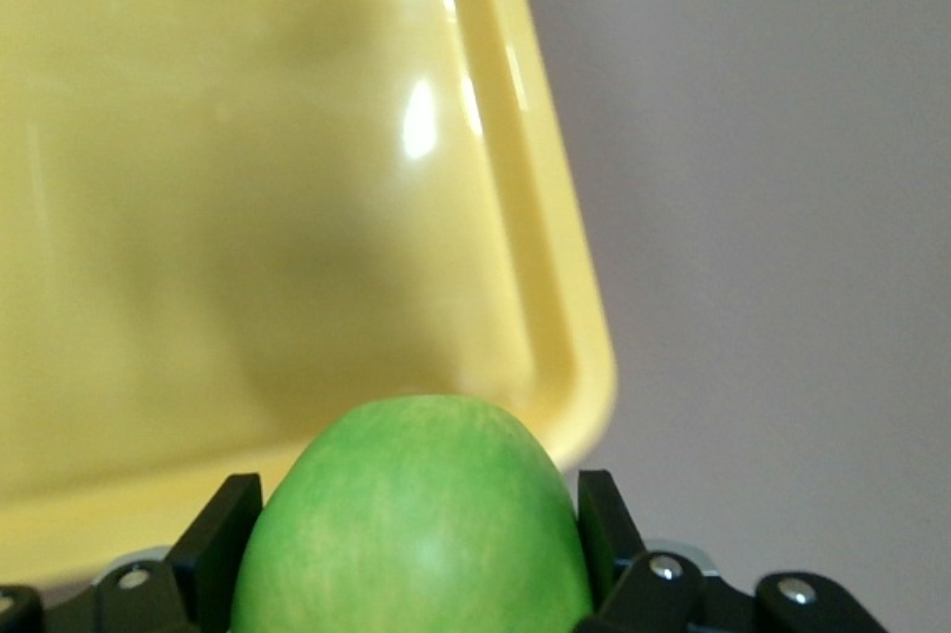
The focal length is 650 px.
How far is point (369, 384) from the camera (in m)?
0.251
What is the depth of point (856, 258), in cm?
28.4
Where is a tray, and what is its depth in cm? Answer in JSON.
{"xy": [248, 191], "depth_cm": 26.5}
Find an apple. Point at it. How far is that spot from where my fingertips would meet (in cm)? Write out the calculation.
Where the fingertips would meet: pixel (420, 493), depth ≈ 16.4 cm
Apple: pixel (416, 535), depth ≈ 11.4 cm
Forward = object depth - fingertip depth = 11.4 - 16.4 = -5.0 cm
Right of the fingertips ≈ 0.3 cm
Down from the fingertips ≈ -1.1 cm
Distance = sqrt(forward^2 + right^2 + down^2) = sqrt((-5.0)^2 + 0.3^2 + (-1.1)^2) = 5.1 cm
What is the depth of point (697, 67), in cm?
29.8
